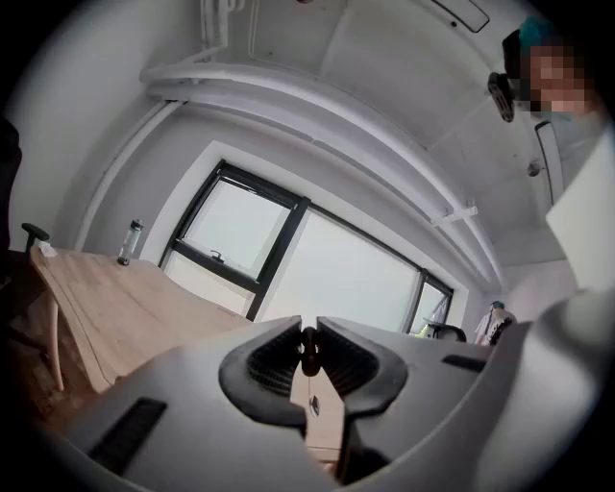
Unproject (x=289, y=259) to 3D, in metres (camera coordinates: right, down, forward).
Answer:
(-0.158, 0.130, 1.295)

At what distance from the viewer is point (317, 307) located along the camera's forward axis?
50.31 inches

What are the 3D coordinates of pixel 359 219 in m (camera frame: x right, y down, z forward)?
(0.481, -0.239, 1.272)

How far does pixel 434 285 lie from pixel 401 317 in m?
0.738

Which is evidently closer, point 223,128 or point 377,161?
point 377,161

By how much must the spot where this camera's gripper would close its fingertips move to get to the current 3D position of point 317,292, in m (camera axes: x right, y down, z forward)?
(0.087, 0.382, 1.190)

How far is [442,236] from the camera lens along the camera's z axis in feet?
4.058

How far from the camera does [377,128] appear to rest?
0.665 metres

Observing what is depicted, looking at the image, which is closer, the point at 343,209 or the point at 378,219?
the point at 378,219

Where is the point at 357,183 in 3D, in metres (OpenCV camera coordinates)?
(0.442, -0.547, 1.172)

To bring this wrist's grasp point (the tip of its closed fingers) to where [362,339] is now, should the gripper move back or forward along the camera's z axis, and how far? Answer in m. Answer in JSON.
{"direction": "back", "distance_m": 0.051}

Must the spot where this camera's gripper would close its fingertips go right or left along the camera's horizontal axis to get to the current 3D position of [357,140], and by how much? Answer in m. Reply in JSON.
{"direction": "right", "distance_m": 0.328}

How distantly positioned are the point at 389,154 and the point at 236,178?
1.305 m

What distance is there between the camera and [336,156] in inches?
39.73

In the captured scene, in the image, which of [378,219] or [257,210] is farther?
[257,210]

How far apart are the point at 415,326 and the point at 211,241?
8.637 feet

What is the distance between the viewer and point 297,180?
1.119 m

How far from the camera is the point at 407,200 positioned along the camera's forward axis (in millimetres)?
1082

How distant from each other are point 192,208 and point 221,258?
0.543 m

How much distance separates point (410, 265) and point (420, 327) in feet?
3.240

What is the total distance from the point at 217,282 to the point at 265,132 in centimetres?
136.2

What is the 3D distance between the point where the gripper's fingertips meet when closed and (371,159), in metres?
1.095

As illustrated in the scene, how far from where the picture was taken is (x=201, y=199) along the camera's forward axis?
113.2cm

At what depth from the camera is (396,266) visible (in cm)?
153.9

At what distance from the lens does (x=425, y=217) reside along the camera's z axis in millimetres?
1144
